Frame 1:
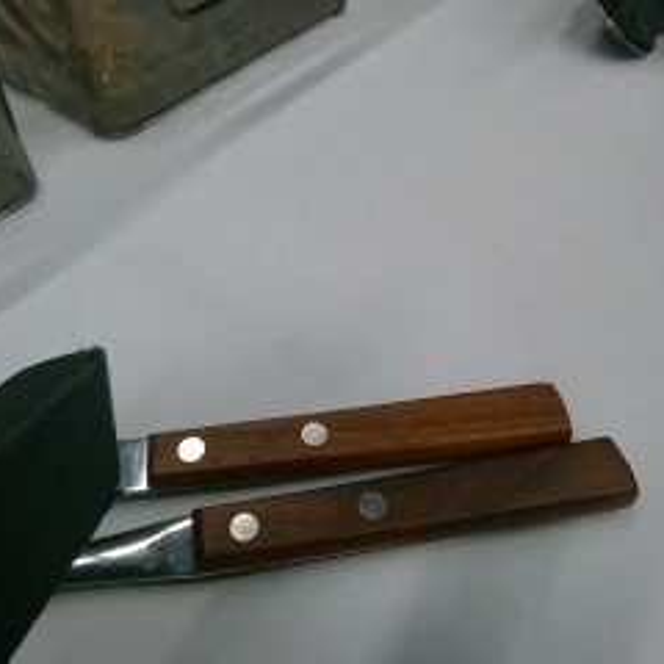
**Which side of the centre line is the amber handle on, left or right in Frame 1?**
right

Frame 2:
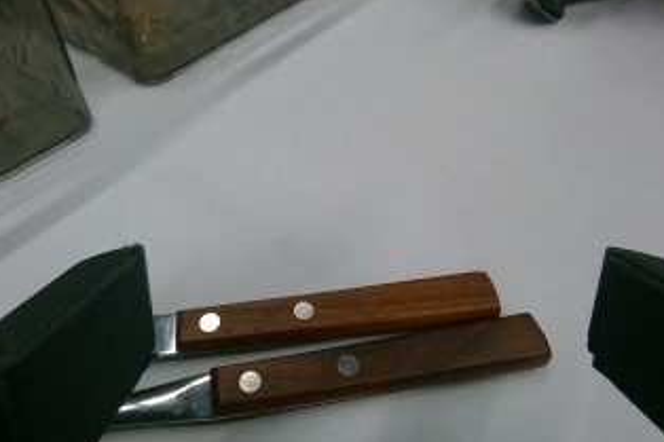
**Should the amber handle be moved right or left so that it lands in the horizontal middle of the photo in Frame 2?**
left

